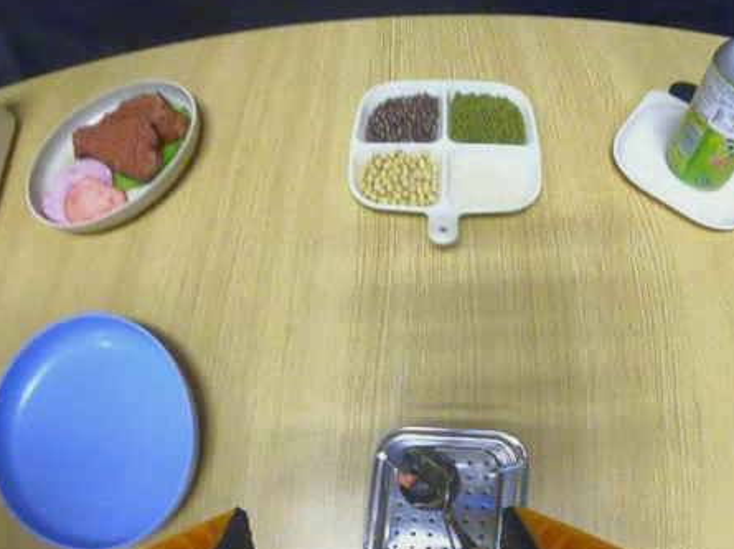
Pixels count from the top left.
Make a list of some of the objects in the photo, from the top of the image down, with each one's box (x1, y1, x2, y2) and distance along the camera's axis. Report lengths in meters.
white divided dish: [348, 79, 543, 246]; 0.411 m
oval plate with food: [26, 79, 200, 232]; 0.468 m

